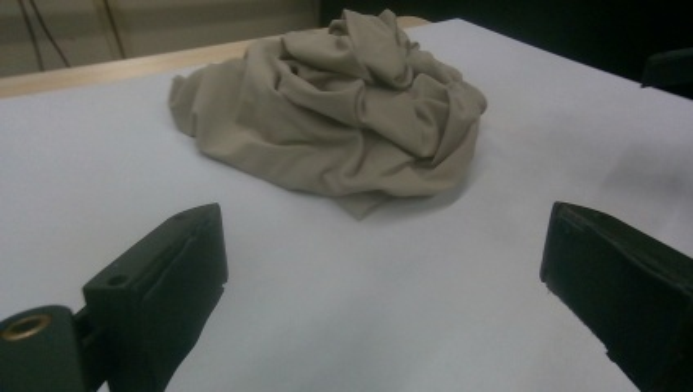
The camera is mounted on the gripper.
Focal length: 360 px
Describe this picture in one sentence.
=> A crumpled greyish-tan piece of fabric lies on a white tabletop, with two dark gripper fingers in the foreground.
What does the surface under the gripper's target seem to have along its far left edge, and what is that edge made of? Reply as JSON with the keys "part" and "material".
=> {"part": "edge strip", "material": "wood"}
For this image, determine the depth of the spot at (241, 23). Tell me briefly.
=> 61.6 in.
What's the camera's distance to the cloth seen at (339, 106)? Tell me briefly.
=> Looks like 8.8 in.
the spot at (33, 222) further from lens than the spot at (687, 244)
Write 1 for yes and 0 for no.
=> 0
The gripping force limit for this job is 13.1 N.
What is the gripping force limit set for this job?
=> 13.1 N
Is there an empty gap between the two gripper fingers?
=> Yes, the fingers are apart with nothing held between them.
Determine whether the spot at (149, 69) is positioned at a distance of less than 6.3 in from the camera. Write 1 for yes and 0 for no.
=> 0
